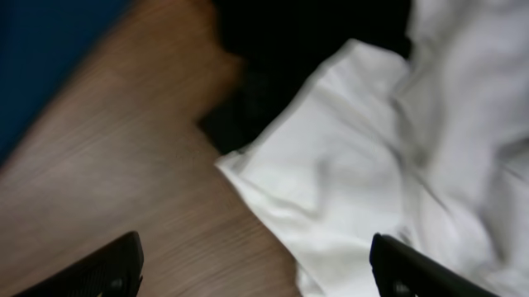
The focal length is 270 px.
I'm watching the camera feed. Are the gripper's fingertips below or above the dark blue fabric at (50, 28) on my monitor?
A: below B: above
A: below
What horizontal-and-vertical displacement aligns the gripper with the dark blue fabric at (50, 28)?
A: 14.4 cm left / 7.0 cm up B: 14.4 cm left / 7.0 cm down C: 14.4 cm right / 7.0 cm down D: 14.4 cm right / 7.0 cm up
A: 14.4 cm left / 7.0 cm up
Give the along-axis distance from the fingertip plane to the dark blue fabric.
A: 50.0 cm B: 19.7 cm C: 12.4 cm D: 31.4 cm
C: 12.4 cm
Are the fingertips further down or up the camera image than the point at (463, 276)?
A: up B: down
A: up
